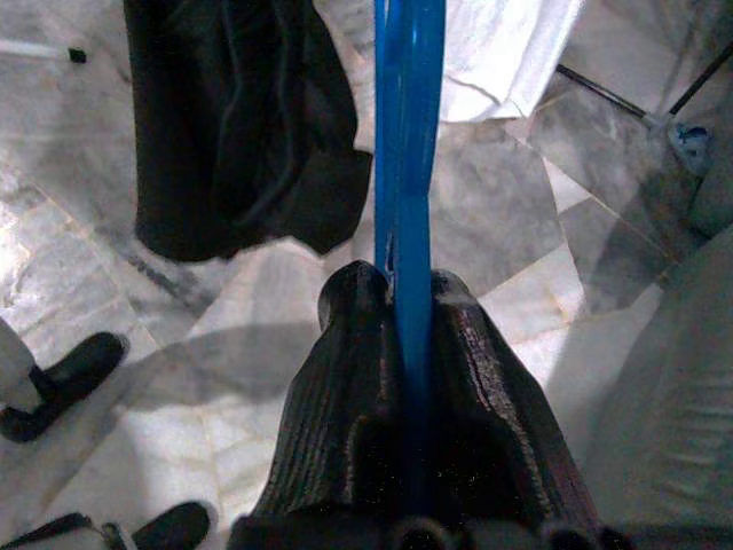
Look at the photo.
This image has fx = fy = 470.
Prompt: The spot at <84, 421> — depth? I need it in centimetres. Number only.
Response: 68.2

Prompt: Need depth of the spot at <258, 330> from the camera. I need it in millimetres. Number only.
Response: 758

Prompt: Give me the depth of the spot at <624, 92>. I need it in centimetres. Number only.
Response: 111.2

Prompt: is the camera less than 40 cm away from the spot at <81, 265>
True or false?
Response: false

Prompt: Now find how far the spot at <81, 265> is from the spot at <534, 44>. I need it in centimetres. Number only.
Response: 83.7

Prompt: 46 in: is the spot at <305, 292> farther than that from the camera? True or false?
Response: false

